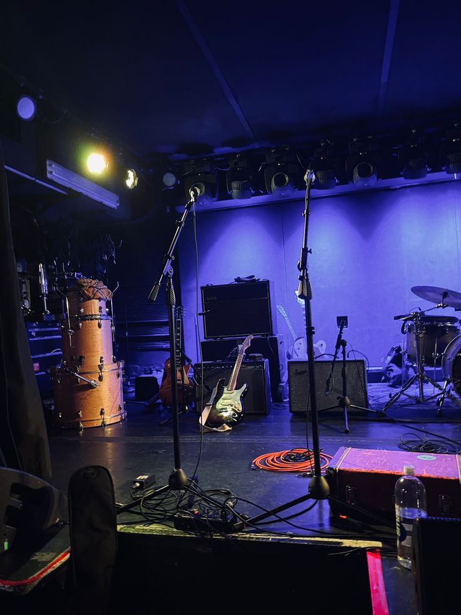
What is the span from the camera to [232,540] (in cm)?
168

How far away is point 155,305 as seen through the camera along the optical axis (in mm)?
7148

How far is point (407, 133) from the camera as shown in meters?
5.75

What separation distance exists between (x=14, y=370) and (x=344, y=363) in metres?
3.04

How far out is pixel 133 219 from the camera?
6.98 meters

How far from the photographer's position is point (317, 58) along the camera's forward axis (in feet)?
13.4

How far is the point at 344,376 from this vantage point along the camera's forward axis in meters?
4.16

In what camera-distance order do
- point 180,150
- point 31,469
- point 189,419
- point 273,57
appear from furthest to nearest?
point 180,150 → point 189,419 → point 273,57 → point 31,469

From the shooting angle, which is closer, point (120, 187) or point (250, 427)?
point (250, 427)

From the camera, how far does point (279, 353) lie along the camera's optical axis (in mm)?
5441

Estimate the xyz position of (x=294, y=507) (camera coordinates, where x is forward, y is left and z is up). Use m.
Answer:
(2.23, -0.33, -1.04)

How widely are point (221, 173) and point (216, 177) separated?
47 cm

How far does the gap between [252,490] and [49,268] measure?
14.1 feet

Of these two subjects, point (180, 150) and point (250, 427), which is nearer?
point (250, 427)

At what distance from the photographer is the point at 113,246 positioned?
7.04 m

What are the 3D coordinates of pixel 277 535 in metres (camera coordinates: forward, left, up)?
(1.82, -0.20, -0.96)

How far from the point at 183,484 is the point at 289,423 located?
226cm

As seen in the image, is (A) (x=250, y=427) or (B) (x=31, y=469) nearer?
(B) (x=31, y=469)

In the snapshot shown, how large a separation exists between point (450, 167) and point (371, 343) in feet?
8.87

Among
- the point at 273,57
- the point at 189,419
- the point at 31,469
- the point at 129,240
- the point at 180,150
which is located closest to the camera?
the point at 31,469

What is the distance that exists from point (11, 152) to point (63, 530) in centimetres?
355

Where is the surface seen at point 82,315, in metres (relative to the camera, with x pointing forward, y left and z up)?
(4.62, 1.59, -0.08)

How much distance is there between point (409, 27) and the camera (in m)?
3.66
